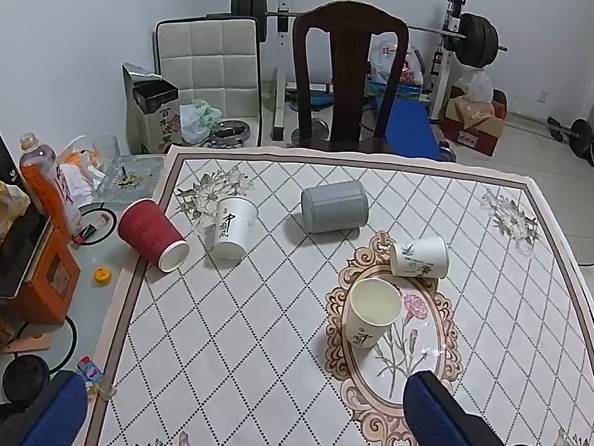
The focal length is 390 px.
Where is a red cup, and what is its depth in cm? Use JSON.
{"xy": [143, 227], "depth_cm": 59.4}
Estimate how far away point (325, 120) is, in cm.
211.3
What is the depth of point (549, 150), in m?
2.031
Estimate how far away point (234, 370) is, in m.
0.511
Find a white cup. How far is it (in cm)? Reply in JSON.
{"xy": [374, 300], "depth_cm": 48.0}
